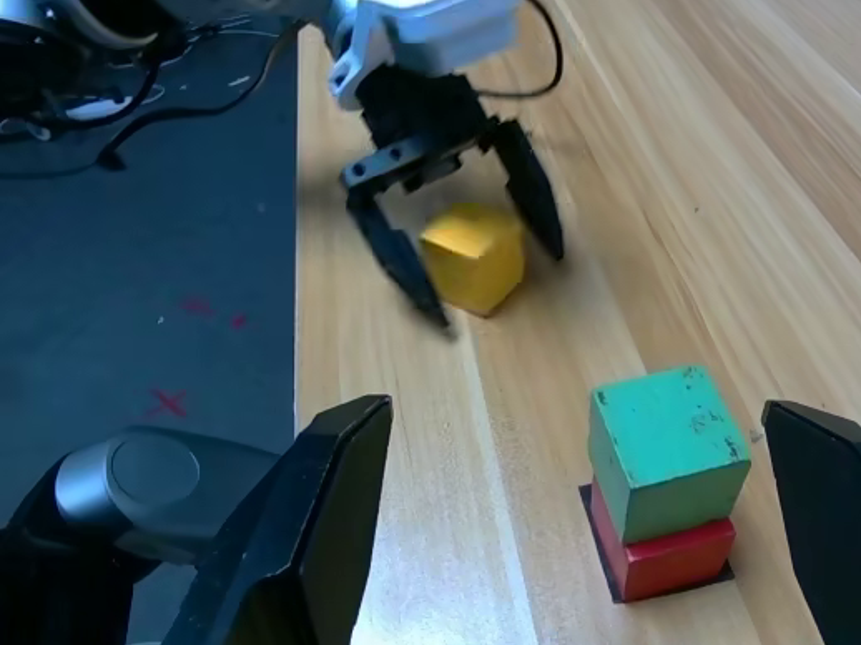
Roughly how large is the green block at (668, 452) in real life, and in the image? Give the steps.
Real size ≈ 5.3 cm
Edges: (648, 375), (688, 528)
Size in pixels = √((688 - 648)² + (528 - 375)²) = 158 px
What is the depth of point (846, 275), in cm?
34.3
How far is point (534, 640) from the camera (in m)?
0.24
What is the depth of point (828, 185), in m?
0.39
